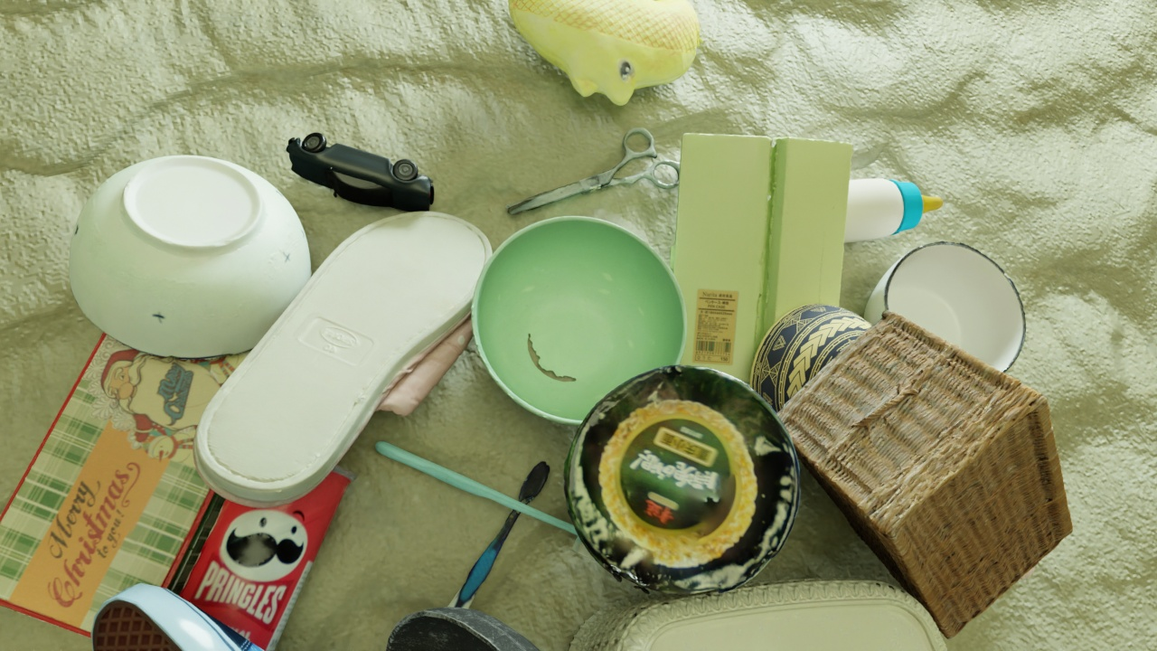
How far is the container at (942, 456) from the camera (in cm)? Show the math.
Opposite edges: (850, 344), (1037, 564)
True size ≈ 18.7 cm
Apparent size = √((1037 - 850)² + (564 - 344)²) = 289 px
Focal length ≈ 830 px
Depth = focal length × true size / apparent size = 830 × 18.7 / 289 = 53.7 cm
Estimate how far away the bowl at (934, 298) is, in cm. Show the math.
Opposite edges: (875, 286), (1023, 341)
True size ≈ 12.5 cm
Apparent size = √((1023 - 875)² + (341 - 286)²) = 158 px
Depth = focal length × true size / apparent size = 830 × 12.5 / 158 = 65.7 cm
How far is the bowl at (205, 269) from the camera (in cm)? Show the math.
Opposite edges: (69, 261), (311, 261)
True size ≈ 16.2 cm
Apparent size = 311 - 69 = 242 px
Depth = focal length × true size / apparent size = 830 × 16.2 / 242 = 55.6 cm
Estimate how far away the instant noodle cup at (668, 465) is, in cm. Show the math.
Opposite edges: (564, 479), (799, 479)
True size ≈ 15.1 cm
Apparent size = 799 - 564 = 235 px
Depth = focal length × true size / apparent size = 830 × 15.1 / 235 = 53.3 cm
